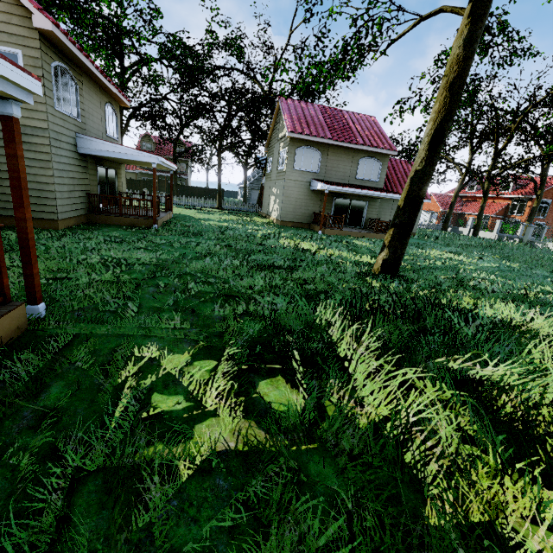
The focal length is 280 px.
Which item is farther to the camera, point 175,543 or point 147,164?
point 147,164

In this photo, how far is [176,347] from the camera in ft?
12.4

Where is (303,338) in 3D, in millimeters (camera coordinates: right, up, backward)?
(402, -913, -4086)

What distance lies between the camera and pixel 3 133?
3402 millimetres

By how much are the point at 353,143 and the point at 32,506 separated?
2233cm

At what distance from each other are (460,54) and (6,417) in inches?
444

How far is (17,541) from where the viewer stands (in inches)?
61.5

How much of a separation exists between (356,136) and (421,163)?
566 inches

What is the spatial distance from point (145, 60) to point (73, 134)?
14013 millimetres

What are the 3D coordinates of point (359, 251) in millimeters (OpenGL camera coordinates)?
(3744, 1117, -12547)

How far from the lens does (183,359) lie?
10.6ft

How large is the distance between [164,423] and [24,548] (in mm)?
1089

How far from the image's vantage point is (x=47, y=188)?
31.9ft

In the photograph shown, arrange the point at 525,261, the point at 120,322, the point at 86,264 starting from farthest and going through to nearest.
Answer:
1. the point at 525,261
2. the point at 86,264
3. the point at 120,322

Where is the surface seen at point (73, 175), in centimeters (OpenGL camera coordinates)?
(-810, 402, -1105)

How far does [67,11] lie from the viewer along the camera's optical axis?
16.7 meters

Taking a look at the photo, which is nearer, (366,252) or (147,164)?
(366,252)

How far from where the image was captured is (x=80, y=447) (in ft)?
7.11

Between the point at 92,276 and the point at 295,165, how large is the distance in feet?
56.3

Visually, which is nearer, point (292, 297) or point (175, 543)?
point (175, 543)

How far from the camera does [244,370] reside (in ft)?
11.4

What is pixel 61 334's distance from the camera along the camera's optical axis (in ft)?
12.3

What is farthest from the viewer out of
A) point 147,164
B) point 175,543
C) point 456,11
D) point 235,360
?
point 147,164
